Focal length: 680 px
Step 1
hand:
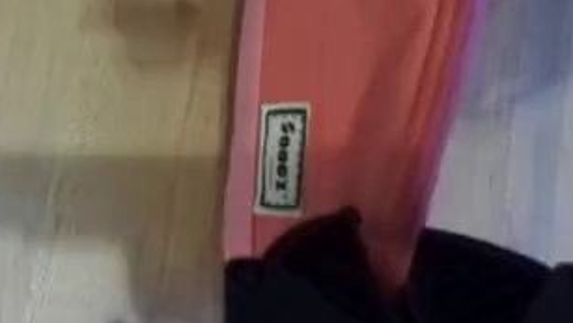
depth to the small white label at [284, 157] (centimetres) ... 20.4
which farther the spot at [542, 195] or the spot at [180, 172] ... spot at [542, 195]
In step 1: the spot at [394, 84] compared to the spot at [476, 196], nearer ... spot at [394, 84]
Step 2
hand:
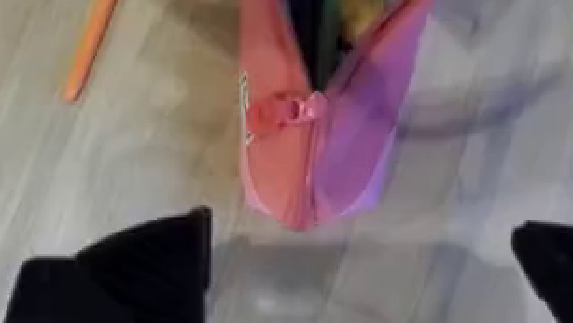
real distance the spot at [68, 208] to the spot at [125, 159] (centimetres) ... 4.6
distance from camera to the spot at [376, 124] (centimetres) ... 36.3
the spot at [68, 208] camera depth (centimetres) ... 40.5
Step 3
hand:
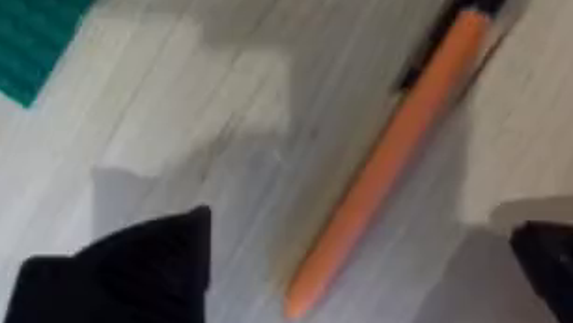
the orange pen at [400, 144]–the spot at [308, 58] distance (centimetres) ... 4.1
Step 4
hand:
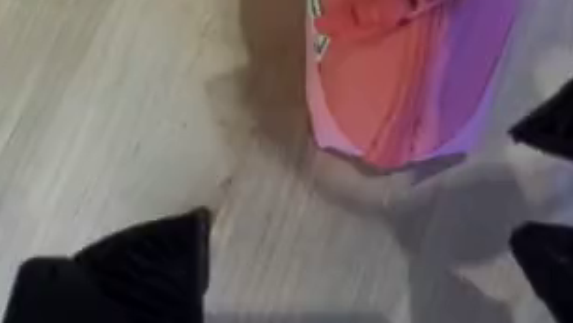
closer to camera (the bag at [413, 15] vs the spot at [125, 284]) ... spot at [125, 284]
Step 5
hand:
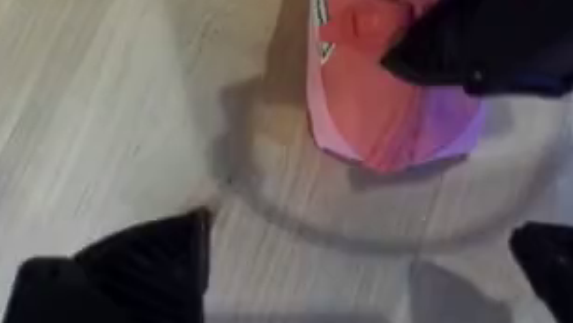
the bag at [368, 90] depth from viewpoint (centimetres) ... 28.3
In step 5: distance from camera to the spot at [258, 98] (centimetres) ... 33.0
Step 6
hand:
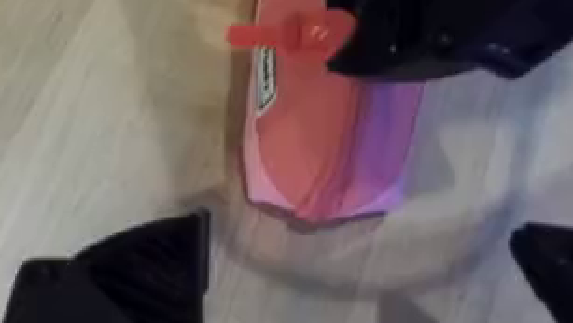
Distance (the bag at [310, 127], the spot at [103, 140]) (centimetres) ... 11.0
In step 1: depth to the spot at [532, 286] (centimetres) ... 16.1
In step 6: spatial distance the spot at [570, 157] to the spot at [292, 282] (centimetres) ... 16.9
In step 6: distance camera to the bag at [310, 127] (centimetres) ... 28.7
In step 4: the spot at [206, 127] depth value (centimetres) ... 32.3
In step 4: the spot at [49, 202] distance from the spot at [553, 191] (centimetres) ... 23.4
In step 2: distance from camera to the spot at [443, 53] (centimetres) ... 42.2
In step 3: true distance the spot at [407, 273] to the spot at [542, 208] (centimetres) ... 4.8
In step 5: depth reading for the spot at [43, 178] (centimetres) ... 30.6
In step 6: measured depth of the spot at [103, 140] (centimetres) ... 33.2
